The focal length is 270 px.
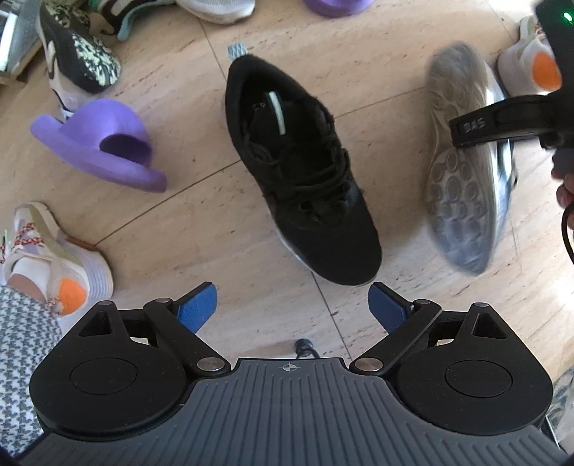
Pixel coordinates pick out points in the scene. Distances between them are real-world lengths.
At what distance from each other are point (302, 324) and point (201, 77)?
1.018 feet

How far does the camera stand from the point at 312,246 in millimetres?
230

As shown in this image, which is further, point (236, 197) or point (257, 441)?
point (236, 197)

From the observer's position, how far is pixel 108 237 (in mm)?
292

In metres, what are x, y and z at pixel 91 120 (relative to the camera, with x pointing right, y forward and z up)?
(-0.195, 0.190, 0.099)

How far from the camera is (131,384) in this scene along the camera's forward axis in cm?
4.7

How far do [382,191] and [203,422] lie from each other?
27.0 cm

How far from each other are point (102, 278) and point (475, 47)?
0.57m

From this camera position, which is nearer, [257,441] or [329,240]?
[257,441]

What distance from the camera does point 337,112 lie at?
10.37 inches

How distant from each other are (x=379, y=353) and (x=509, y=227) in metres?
0.34

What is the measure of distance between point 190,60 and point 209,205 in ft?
0.58

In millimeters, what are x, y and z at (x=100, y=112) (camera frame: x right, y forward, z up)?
(-191, 199, 110)

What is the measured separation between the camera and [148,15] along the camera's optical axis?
24.5 centimetres

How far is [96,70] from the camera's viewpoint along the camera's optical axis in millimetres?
211

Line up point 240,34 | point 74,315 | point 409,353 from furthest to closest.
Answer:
point 74,315, point 240,34, point 409,353

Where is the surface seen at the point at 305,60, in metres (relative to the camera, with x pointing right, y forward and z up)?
(0.014, 0.255, 0.178)

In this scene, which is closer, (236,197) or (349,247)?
(349,247)

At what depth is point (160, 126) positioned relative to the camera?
0.27 meters

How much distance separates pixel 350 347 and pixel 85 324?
30.0 centimetres

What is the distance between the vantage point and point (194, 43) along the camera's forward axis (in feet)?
0.83

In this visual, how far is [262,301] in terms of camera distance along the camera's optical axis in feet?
0.97

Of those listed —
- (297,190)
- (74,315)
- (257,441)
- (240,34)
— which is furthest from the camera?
(74,315)
